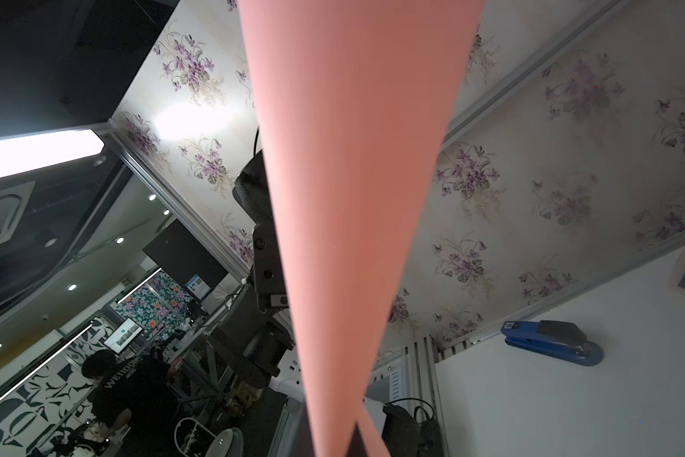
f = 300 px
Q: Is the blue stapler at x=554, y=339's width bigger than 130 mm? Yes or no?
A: no
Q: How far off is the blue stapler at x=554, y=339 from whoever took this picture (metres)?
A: 0.506
